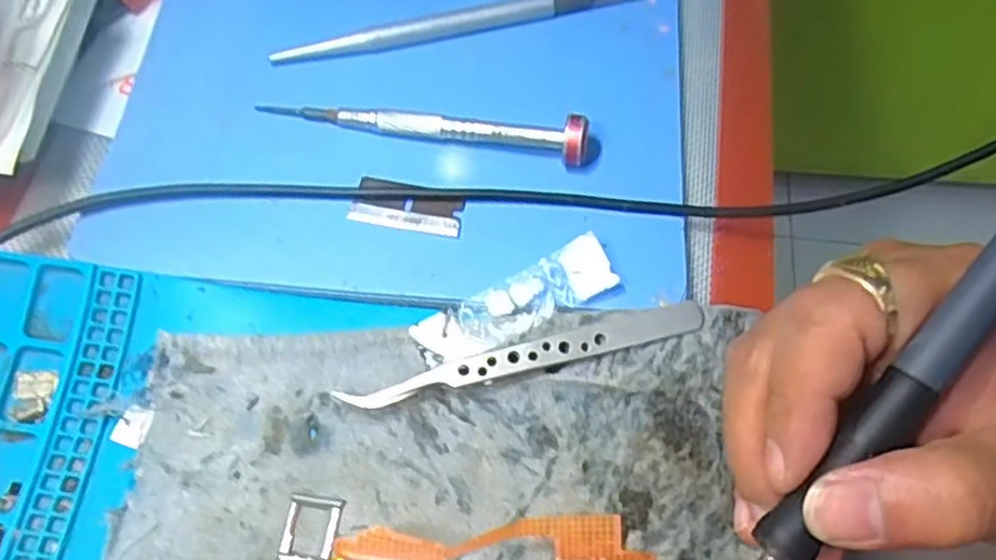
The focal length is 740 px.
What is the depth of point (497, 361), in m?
0.23
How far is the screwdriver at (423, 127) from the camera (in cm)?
26.8
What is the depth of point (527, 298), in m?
0.23
